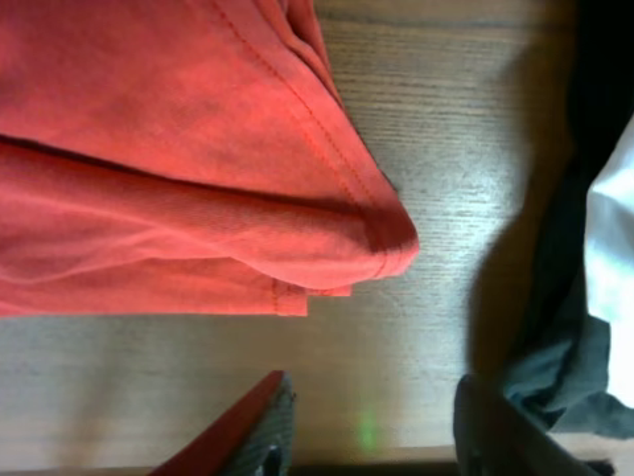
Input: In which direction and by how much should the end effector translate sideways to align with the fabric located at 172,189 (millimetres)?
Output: 71 mm to the left.
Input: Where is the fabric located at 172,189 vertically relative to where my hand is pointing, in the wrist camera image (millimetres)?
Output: About 24 mm up.
